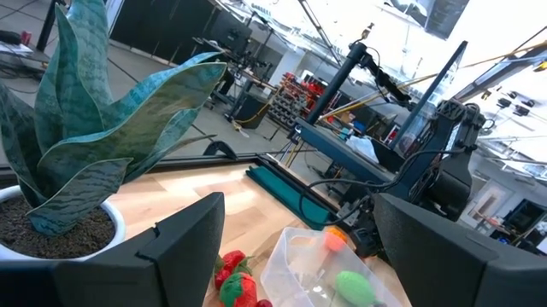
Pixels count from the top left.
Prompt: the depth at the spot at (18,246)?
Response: The camera is 20 cm from the spot at (18,246).

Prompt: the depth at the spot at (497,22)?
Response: The camera is 336 cm from the spot at (497,22).

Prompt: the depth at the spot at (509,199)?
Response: The camera is 415 cm from the spot at (509,199).

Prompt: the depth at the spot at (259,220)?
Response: The camera is 63 cm from the spot at (259,220).

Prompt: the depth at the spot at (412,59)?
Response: The camera is 438 cm from the spot at (412,59).

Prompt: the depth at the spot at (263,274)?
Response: The camera is 43 cm from the spot at (263,274).

